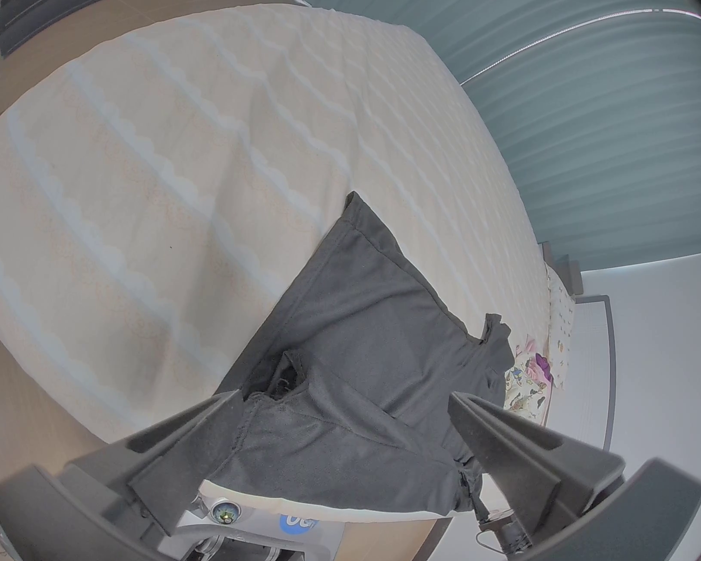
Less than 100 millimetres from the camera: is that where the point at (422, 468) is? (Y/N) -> N.
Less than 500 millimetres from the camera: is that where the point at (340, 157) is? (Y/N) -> Y.
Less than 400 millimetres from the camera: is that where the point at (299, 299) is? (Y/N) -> Y.
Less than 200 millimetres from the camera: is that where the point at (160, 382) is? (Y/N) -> Y.
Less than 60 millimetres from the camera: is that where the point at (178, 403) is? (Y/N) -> N.
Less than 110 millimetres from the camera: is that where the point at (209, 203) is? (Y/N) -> N.
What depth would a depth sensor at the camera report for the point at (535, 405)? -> Approximately 456 millimetres.
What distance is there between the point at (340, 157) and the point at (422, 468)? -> Around 421 millimetres, point to point.
